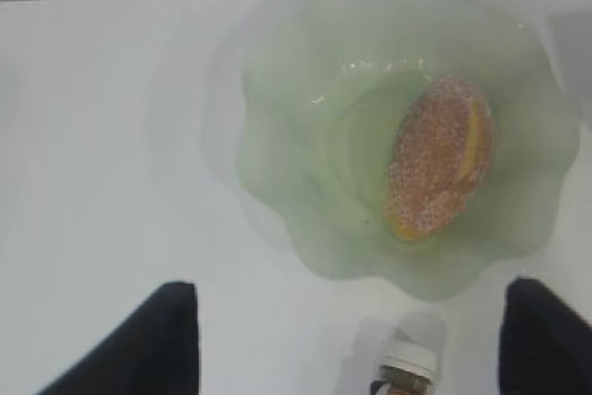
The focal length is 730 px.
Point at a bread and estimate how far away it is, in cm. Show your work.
Location: (439, 164)
Edges: (398, 237), (473, 87)
Span in the image = √((473 - 398)² + (237 - 87)²) = 168 px
Physical span ≈ 11.0 cm
Depth = focal length · physical span / span in the image = 730 · 11.0 / 168 = 47.8 cm
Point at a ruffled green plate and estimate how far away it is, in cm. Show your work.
Location: (333, 79)
Edges: (245, 97), (569, 168)
Span in the image = √((569 - 245)² + (168 - 97)²) = 332 px
Physical span ≈ 21.2 cm
Depth = focal length · physical span / span in the image = 730 · 21.2 / 332 = 46.6 cm
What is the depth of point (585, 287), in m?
0.494
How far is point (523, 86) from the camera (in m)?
0.494
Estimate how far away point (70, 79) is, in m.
0.518
